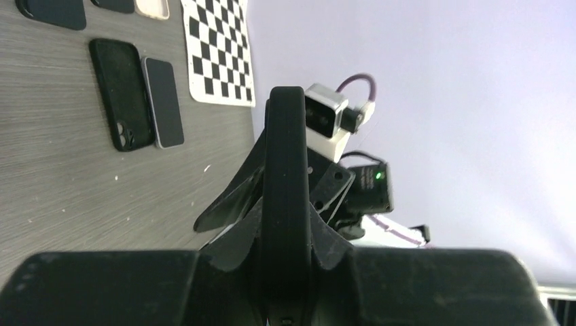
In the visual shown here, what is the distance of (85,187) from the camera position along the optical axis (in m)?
0.358

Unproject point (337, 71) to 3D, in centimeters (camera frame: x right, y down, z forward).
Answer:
(13.9, -26.1, 82.9)

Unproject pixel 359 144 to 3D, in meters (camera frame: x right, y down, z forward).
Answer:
(0.210, -0.057, 0.859)

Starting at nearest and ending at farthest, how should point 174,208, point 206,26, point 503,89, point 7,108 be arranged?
1. point 7,108
2. point 174,208
3. point 206,26
4. point 503,89

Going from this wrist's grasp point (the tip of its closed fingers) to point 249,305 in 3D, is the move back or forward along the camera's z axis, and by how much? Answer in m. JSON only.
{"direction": "back", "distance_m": 0.082}

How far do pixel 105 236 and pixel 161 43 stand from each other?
322 mm

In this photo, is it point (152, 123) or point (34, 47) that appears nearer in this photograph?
point (34, 47)

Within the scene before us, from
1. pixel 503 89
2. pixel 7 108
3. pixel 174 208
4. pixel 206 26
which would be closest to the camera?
pixel 7 108

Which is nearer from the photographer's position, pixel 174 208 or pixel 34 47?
pixel 34 47

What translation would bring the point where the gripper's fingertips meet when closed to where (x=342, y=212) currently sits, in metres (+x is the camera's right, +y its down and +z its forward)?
(0.071, 0.042, 0.213)

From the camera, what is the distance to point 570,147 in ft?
2.375

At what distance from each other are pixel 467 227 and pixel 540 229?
0.574 ft

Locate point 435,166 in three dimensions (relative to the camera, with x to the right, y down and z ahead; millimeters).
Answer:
(414, 9, 817)

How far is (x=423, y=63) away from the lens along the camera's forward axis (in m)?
0.766

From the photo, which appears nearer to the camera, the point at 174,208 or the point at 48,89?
the point at 48,89

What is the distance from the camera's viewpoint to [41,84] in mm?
312

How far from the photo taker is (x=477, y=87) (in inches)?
29.37

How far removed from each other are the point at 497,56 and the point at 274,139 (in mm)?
854

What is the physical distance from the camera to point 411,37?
76.0 cm

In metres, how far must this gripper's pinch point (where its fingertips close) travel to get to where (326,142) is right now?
0.154

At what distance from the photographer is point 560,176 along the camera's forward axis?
2.440ft

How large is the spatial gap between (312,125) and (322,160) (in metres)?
0.038

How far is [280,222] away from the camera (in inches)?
3.17

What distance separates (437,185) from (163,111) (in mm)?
734

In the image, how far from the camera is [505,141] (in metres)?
0.757

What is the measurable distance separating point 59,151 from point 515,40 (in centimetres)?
93.6

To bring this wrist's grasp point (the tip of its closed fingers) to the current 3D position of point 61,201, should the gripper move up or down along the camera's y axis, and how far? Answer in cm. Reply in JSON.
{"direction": "down", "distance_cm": 2.4}
